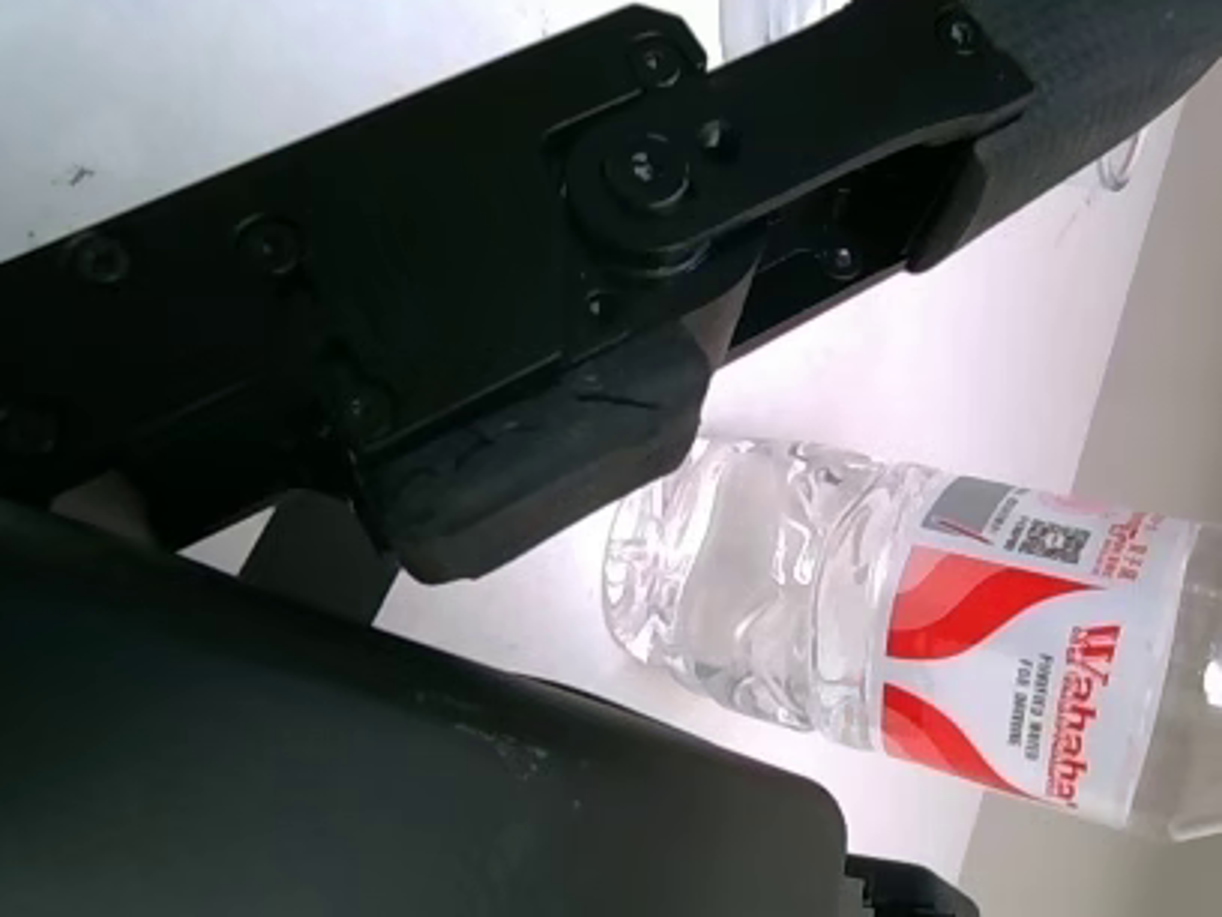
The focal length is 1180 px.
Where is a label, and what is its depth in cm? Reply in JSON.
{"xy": [1031, 609], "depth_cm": 20.7}
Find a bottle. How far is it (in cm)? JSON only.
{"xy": [1118, 666], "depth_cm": 20.0}
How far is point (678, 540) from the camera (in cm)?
24.1
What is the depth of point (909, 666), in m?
0.22
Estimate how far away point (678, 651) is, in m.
0.24
